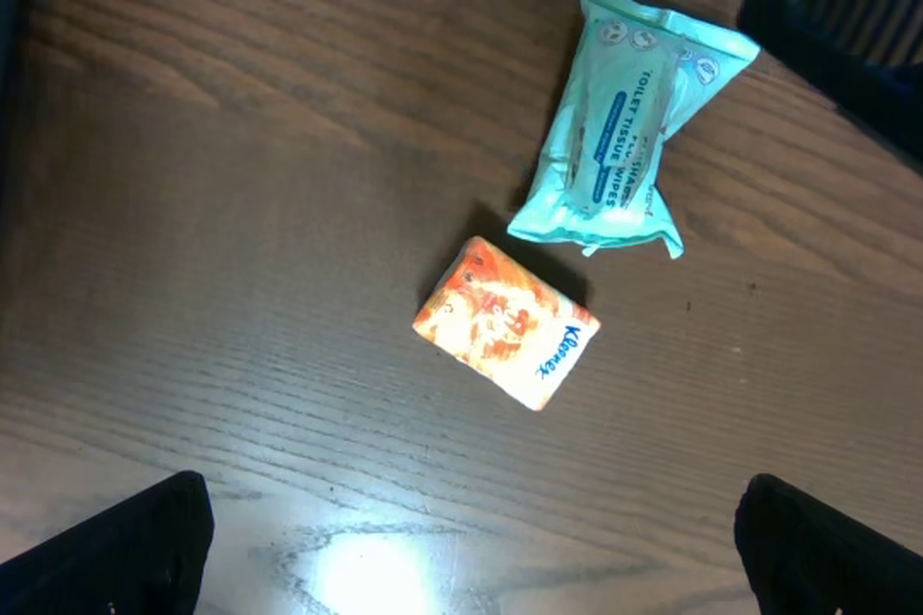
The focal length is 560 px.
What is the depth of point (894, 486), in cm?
32.4
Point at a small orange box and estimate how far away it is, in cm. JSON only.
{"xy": [498, 318], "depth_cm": 25.6}
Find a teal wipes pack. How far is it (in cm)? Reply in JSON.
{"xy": [658, 60], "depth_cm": 24.2}
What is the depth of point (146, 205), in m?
0.263
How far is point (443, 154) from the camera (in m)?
0.277
